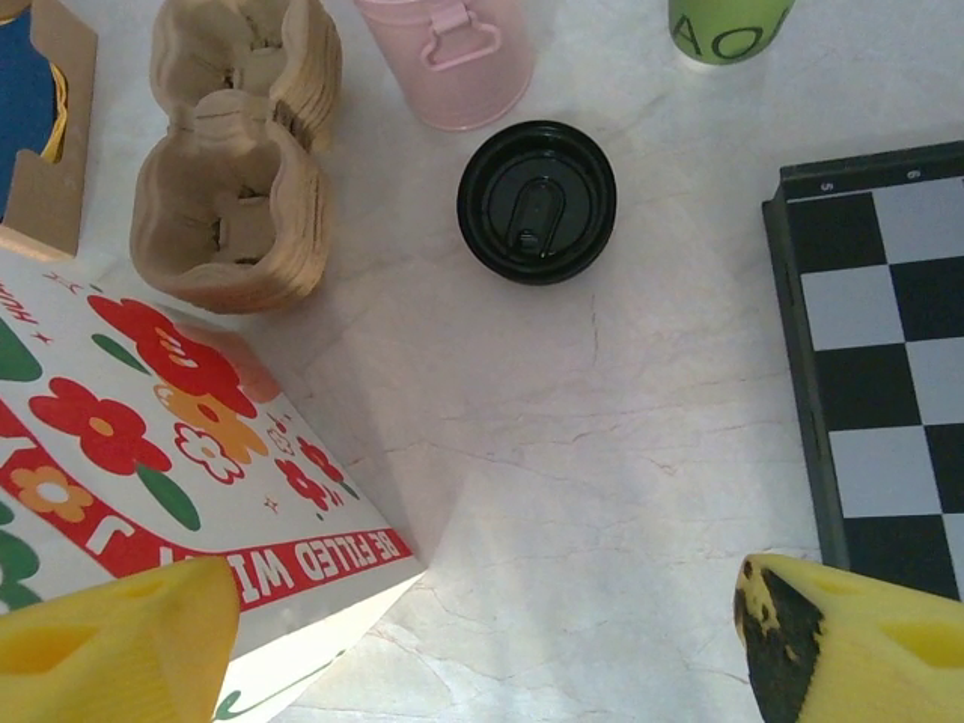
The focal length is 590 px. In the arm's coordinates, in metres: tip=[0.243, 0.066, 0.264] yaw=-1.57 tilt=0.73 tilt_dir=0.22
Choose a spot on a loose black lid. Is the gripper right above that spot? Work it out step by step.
Loose black lid: pixel (535, 201)
Spot straight below the gripper: (570, 535)
Error right in the image ~ -0.010 m
Error up in the image ~ 0.191 m
Image right, in the arm's axes = (cos(yaw), sin(yaw)) = (cos(-1.57), sin(-1.57)) = (0.001, -1.000)
Image up, in the arm's axes = (-sin(yaw), cos(yaw)) = (1.000, 0.001)
Move = error right * image right + error up * image up = -0.010 * (0.001, -1.000) + 0.191 * (1.000, 0.001) = (0.191, 0.010) m
New position = tip + move = (0.243, 0.066) + (0.191, 0.010) = (0.434, 0.076) m
Distance to move = sqrt(0.191**2 + 0.010**2) = 0.191 m
Lined up (within 0.02 m)? 0.191 >= 0.02, so no
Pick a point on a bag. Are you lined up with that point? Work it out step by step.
Bag: pixel (137, 452)
Spot straight below the gripper: (570, 535)
Error right in the image ~ -0.129 m
Error up in the image ~ 0.031 m
Image right, in the arm's axes = (cos(yaw), sin(yaw)) = (cos(-1.57), sin(-1.57)) = (0.001, -1.000)
Image up, in the arm's axes = (-sin(yaw), cos(yaw)) = (1.000, 0.001)
Move = error right * image right + error up * image up = -0.129 * (0.001, -1.000) + 0.031 * (1.000, 0.001) = (0.031, 0.129) m
New position = tip + move = (0.243, 0.066) + (0.031, 0.129) = (0.274, 0.195) m
Distance to move = sqrt(0.031**2 + 0.129**2) = 0.133 m
Lined up (within 0.02 m)? 0.133 >= 0.02, so no
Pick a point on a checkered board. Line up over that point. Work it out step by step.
Checkered board: pixel (889, 345)
Spot straight below the gripper: (570, 535)
Error right in the image ~ 0.158 m
Error up in the image ~ 0.088 m
Image right, in the arm's axes = (cos(yaw), sin(yaw)) = (cos(-1.57), sin(-1.57)) = (0.001, -1.000)
Image up, in the arm's axes = (-sin(yaw), cos(yaw)) = (1.000, 0.001)
Move = error right * image right + error up * image up = 0.158 * (0.001, -1.000) + 0.088 * (1.000, 0.001) = (0.088, -0.158) m
New position = tip + move = (0.243, 0.066) + (0.088, -0.158) = (0.331, -0.092) m
Distance to move = sqrt(0.088**2 + (-0.158)**2) = 0.181 m
Lined up before moving (within 0.02 m)? 0.181 >= 0.02, so no
